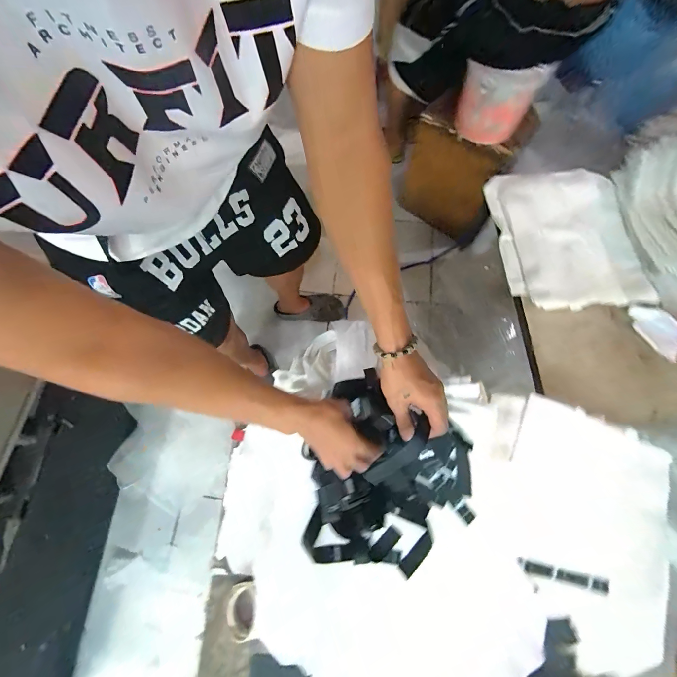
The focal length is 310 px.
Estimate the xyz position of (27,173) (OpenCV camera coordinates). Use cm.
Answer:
(-18.1, -9.6, 17.7)

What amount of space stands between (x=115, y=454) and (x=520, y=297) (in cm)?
129.4

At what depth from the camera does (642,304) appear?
80.6cm

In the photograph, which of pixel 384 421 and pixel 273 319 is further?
pixel 273 319

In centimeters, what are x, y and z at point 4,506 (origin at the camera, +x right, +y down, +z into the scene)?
(-65.0, 32.7, 58.0)

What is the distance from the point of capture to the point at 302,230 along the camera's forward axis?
688mm

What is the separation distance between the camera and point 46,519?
0.77m

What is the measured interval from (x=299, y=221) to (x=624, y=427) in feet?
2.77

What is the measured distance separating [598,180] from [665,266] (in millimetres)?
303

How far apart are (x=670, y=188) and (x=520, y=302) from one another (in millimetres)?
453

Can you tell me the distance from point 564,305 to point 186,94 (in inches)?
34.89

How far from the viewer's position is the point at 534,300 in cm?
82.4

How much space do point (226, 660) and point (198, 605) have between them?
492 millimetres

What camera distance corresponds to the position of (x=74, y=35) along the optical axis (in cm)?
17.2

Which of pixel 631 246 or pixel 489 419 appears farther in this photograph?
pixel 631 246

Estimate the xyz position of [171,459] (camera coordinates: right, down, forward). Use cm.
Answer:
(-57.0, 41.2, 102.6)

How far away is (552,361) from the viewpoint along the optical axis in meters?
0.80

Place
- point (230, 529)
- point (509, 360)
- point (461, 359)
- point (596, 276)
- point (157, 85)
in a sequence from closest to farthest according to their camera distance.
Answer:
point (157, 85), point (230, 529), point (596, 276), point (509, 360), point (461, 359)

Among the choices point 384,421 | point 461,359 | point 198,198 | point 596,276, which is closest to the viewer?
point 198,198

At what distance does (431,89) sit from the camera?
3.438 feet

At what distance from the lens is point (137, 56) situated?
18.2cm

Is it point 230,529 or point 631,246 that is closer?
point 230,529

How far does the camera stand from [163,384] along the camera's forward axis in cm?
28.2
